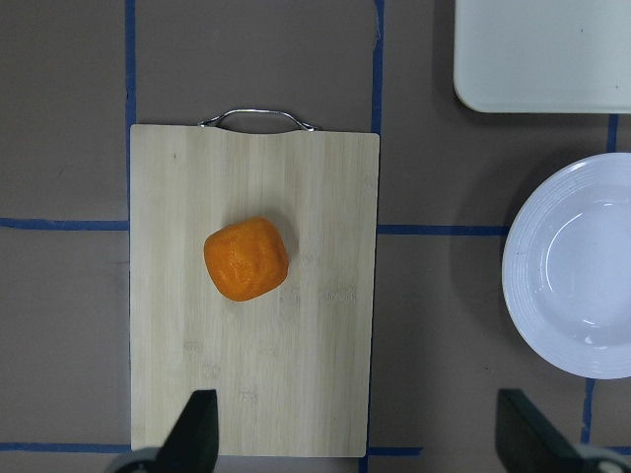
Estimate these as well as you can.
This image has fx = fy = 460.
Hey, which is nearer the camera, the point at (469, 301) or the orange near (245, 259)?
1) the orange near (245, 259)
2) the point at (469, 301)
1) the orange near (245, 259)
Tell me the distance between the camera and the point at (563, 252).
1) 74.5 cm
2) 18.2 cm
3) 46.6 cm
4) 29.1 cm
3) 46.6 cm
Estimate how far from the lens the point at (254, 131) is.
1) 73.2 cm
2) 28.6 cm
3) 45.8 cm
3) 45.8 cm
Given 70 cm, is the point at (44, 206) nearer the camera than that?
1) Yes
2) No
1) Yes
